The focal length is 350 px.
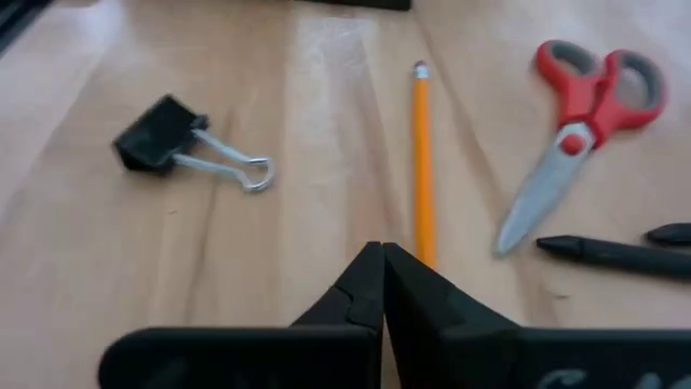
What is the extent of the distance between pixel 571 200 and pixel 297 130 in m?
0.128

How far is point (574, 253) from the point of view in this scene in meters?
0.130

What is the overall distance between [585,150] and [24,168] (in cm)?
24.5

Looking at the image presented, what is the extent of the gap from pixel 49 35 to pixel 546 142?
0.273 m

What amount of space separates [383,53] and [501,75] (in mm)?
74

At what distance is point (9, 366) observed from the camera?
0.094 m

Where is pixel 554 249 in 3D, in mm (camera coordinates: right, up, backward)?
(78, -20, -131)

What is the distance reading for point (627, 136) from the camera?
189 mm

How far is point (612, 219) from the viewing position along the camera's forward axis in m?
0.150

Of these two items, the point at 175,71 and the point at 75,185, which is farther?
the point at 175,71

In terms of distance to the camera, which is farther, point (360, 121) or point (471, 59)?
point (471, 59)

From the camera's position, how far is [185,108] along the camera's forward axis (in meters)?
0.144

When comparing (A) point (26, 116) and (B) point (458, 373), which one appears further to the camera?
(A) point (26, 116)

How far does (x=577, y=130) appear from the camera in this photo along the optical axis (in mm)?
176

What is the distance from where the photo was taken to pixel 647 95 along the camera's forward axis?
207 mm

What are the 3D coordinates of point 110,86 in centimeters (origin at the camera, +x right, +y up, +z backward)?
(-11.6, 5.3, -17.0)

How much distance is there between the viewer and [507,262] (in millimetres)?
131

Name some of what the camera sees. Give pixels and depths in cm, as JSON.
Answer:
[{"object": "black binder clip", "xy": [162, 135], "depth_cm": 13.6}]
